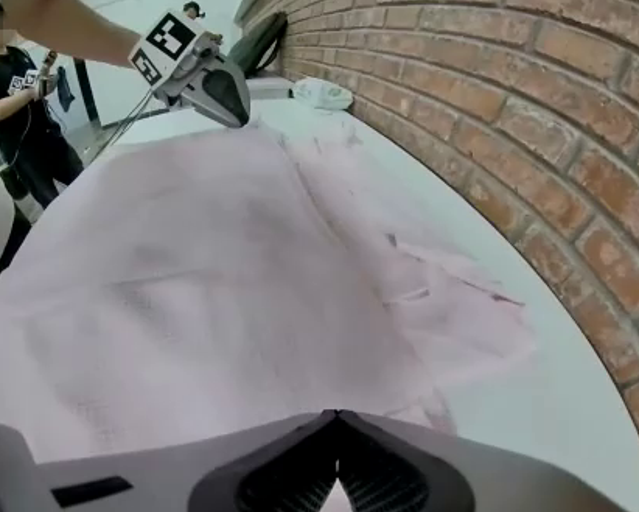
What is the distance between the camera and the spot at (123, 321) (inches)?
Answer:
I'd estimate 5.1 inches.
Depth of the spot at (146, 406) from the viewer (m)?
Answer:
Looks like 0.099 metres.
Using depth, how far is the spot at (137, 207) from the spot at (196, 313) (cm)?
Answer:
The distance is about 16.9 centimetres.
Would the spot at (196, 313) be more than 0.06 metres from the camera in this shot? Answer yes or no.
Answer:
yes
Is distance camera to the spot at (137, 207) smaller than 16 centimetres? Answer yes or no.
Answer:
no
